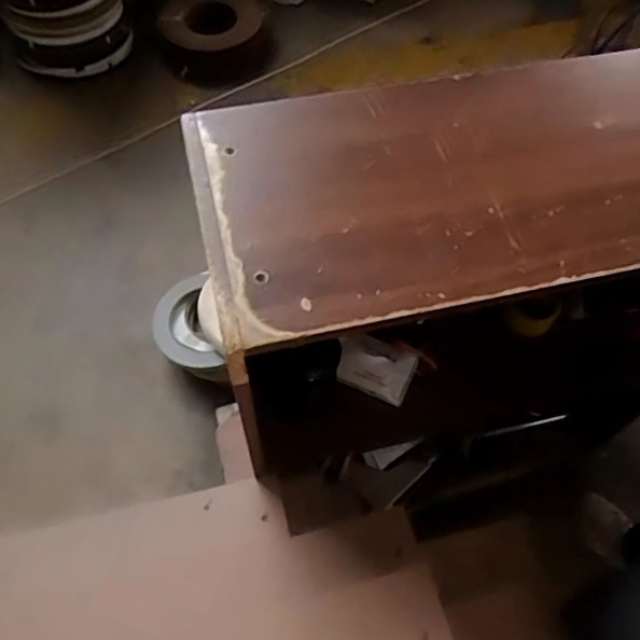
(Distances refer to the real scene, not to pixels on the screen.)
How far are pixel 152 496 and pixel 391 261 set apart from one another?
980mm

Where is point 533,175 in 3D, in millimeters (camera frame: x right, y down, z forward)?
(259, -176, 725)

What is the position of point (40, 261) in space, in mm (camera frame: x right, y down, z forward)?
(-799, -168, 1708)

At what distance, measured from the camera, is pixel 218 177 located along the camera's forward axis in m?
0.70

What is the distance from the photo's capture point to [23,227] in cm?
173.2

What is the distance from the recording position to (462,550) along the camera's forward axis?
34.17 inches

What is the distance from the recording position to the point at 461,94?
0.78m

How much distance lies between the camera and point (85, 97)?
2.14m

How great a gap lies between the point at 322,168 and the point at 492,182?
205 millimetres

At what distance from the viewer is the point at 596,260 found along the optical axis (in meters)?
0.66

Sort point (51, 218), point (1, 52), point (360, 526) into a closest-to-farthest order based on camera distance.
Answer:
point (360, 526) < point (51, 218) < point (1, 52)

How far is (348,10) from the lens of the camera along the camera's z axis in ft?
7.65

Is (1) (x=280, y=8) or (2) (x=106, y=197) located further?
(1) (x=280, y=8)

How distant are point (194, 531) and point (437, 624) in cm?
36.9

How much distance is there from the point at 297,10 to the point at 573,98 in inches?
68.18

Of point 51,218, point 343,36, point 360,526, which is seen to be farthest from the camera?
point 343,36

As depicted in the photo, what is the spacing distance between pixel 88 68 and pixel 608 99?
1.82 m

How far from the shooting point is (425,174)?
0.72 m

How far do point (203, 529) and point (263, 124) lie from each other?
1.899 ft

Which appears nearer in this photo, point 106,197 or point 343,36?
point 106,197

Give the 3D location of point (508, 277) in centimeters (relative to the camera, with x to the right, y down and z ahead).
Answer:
(20.3, -4.6, 64.6)

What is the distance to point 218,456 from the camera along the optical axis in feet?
4.86
